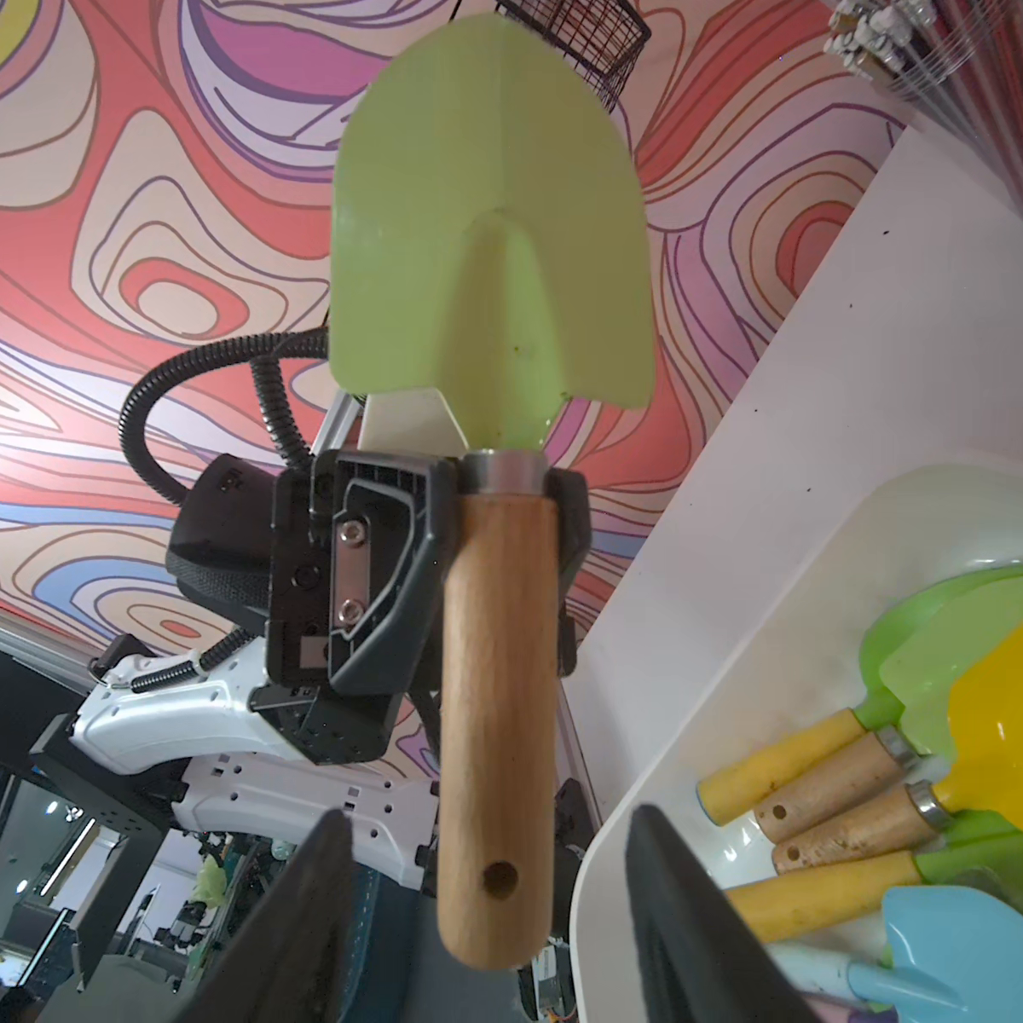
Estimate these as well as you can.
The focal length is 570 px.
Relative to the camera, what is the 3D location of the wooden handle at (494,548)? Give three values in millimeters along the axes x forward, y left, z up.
(113, -2, -7)

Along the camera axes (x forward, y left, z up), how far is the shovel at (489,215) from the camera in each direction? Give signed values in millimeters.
(118, -1, 57)

